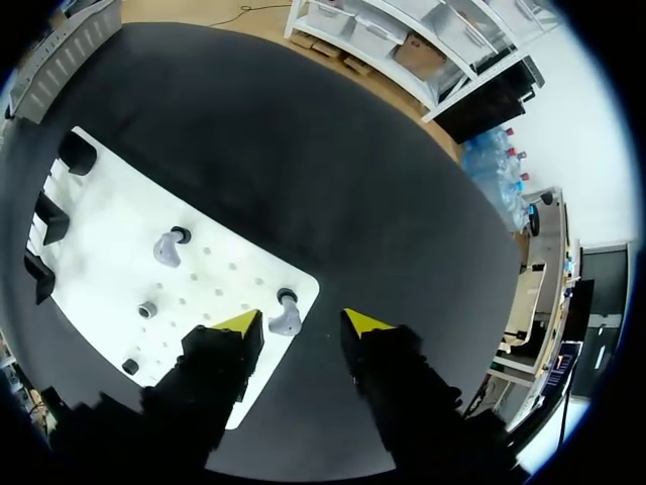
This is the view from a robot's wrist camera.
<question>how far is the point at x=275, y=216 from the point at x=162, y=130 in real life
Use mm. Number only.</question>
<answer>121</answer>
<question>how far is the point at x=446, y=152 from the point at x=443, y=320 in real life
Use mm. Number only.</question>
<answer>191</answer>
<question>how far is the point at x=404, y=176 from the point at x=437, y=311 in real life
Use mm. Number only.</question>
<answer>137</answer>
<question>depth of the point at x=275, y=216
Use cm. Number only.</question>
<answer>14.5</answer>
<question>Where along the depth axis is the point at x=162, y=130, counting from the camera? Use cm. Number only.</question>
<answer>12.6</answer>
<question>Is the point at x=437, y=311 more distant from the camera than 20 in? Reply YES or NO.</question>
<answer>NO</answer>
